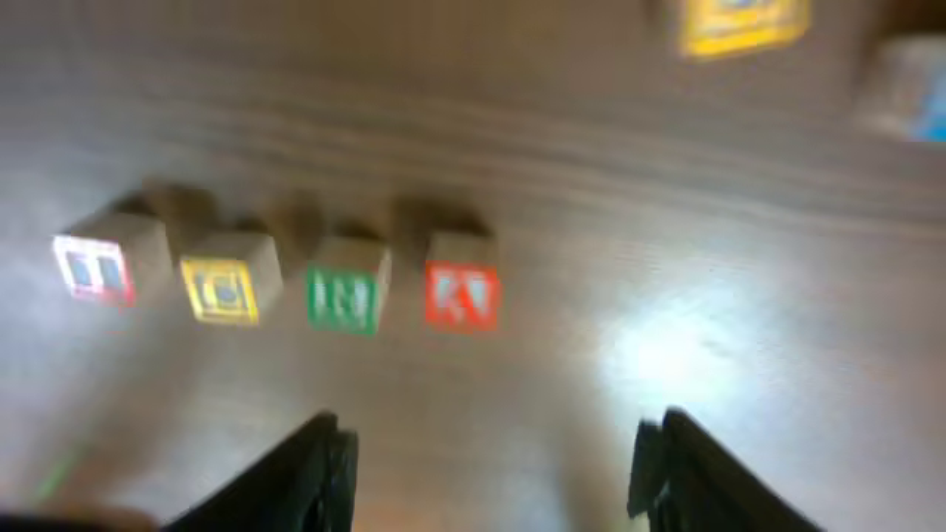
1. Judging by the image, how wide do you think the yellow block at x=218, y=281 is, in centimeters? No need to be exact. Just the number.
3
2. What distance is the cube at x=349, y=271 from the camera at, in centimeters? No need to be exact. Just the number.
20
